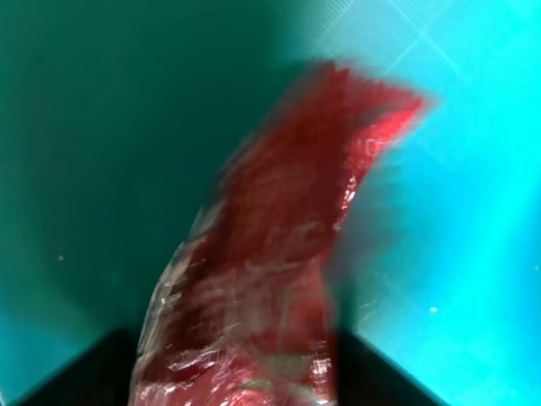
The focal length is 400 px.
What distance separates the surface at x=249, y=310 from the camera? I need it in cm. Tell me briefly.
In camera coordinates, the surface at x=249, y=310 has a depth of 8 centimeters.
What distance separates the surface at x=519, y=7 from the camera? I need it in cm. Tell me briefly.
In camera coordinates, the surface at x=519, y=7 has a depth of 7 centimeters.
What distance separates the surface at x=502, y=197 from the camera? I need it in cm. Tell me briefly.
In camera coordinates, the surface at x=502, y=197 has a depth of 9 centimeters.
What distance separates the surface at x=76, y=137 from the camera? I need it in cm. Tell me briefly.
In camera coordinates, the surface at x=76, y=137 has a depth of 7 centimeters.
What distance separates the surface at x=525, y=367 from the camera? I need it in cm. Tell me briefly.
In camera coordinates, the surface at x=525, y=367 has a depth of 11 centimeters.
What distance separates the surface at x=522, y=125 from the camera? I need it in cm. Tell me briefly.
In camera coordinates, the surface at x=522, y=125 has a depth of 8 centimeters.
